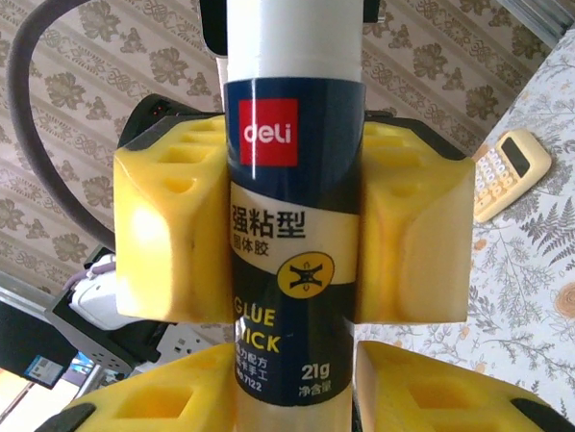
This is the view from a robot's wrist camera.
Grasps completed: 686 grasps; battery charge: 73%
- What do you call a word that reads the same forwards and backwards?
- A palindrome
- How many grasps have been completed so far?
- 686 grasps have been completed so far.
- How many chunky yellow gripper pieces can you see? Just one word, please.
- Four
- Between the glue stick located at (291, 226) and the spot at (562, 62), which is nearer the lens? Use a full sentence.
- Measured from the camera, the closer of the spot at (562, 62) and the glue stick located at (291, 226) is the glue stick located at (291, 226).
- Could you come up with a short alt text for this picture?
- Deli glue stick between yellow gripper fingers
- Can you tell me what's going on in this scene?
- A Deli glue stick with a dark blue label is held upright in front of the camera, between chunky yellow gripper fingers. Behind it, a cream calculator lies on a pale surface printed with plants and flowers. Brownish patterned wallpaper fills much of the background, and the view is tilted.
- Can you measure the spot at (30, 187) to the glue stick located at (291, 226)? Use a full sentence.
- The estimated distance from the glue stick located at (291, 226) to the spot at (30, 187) is 34 inches.
